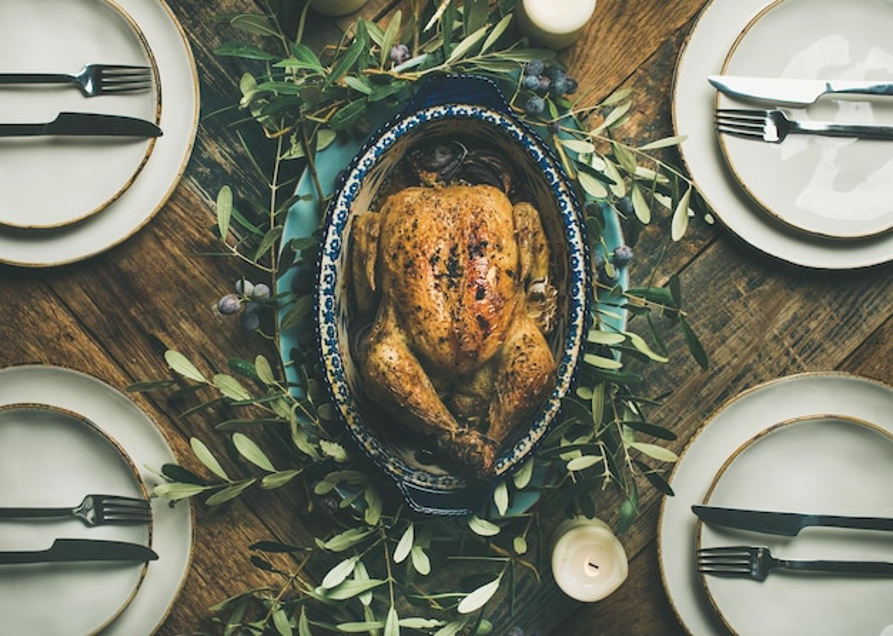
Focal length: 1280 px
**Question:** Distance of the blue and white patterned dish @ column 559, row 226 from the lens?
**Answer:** 39.5 inches.

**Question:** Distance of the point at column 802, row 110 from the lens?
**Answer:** 43.5 inches.

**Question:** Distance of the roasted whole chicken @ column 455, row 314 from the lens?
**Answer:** 38.5 inches.

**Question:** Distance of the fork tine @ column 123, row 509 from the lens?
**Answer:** 43.2 inches.

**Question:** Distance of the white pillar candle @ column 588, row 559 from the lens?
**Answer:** 41.9 inches.

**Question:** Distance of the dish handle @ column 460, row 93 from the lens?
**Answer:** 40.0 inches.

